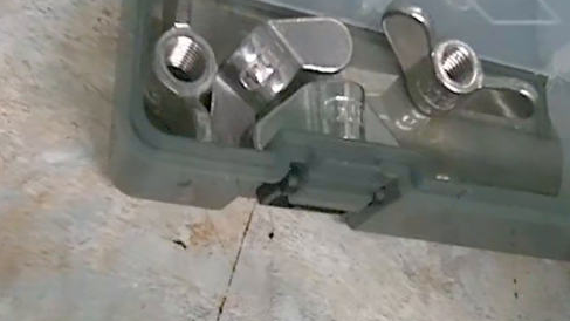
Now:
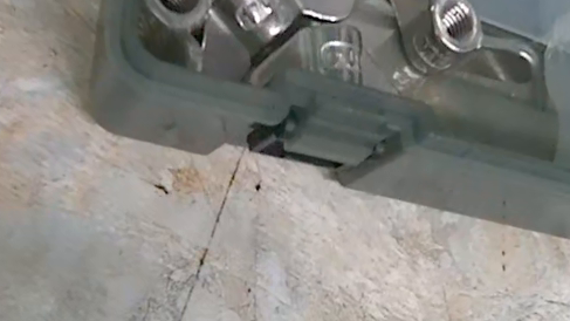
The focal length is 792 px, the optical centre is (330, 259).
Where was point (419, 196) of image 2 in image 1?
[428, 233]
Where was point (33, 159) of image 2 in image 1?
[60, 226]
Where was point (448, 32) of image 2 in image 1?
[450, 75]
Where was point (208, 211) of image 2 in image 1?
[225, 261]
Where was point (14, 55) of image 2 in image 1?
[39, 131]
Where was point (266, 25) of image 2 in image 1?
[269, 83]
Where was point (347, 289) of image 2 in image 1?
out of view
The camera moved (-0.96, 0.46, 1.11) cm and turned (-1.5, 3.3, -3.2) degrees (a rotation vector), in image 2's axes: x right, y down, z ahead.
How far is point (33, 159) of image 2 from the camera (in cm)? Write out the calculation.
Same point in image 1: (60, 226)
Lens distortion: small, but non-square pixels can throw off triangulation
Depth: about 18.7 cm
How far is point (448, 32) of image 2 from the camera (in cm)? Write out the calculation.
Same point in image 1: (450, 75)
Lens distortion: small, but non-square pixels can throw off triangulation
Depth: about 23.7 cm
